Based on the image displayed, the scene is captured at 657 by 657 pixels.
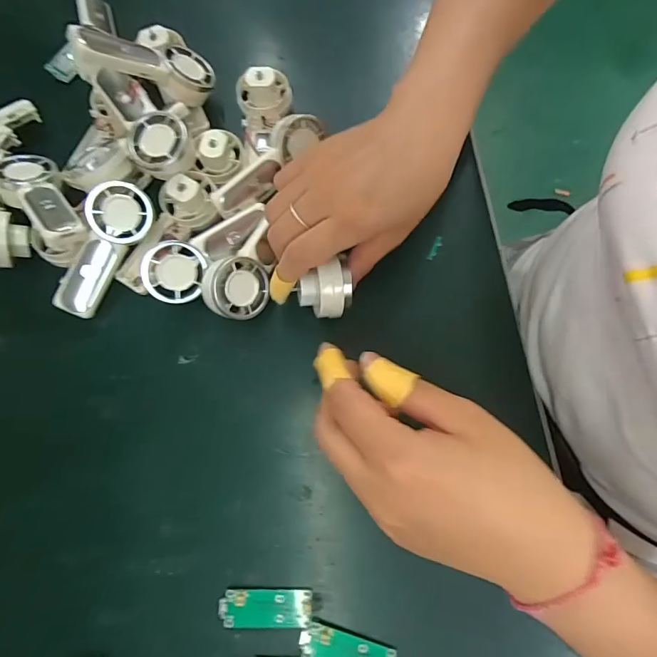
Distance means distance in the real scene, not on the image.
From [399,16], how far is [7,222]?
2.369 ft

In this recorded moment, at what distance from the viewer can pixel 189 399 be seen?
27.7 cm

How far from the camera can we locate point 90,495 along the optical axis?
25.7cm

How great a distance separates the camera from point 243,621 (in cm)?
23.3

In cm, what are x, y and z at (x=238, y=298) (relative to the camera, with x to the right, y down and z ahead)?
(-5.7, -1.9, 26.3)

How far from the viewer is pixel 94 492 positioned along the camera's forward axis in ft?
0.843

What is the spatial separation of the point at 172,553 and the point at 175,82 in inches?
12.27

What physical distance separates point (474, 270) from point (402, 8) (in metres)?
0.590

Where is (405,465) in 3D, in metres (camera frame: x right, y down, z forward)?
(0.030, 0.054, 0.165)

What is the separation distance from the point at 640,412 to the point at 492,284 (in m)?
0.180

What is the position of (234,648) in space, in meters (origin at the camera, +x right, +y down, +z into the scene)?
(-0.053, 0.179, 0.233)

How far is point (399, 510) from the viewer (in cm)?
17.0

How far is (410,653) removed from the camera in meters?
0.233

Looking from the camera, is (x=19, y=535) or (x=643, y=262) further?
(x=19, y=535)

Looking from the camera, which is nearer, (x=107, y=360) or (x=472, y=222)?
(x=107, y=360)

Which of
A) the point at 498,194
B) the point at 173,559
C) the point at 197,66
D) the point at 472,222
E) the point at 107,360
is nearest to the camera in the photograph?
the point at 173,559

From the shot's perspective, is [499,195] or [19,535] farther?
[499,195]

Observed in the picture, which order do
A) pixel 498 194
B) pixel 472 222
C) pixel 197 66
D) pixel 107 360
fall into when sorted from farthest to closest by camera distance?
pixel 498 194, pixel 472 222, pixel 197 66, pixel 107 360

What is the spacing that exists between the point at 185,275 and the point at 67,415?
118 mm

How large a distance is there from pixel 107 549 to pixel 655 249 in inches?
12.60

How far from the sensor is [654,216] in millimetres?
166

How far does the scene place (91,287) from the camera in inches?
10.78

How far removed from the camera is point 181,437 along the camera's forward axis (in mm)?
266
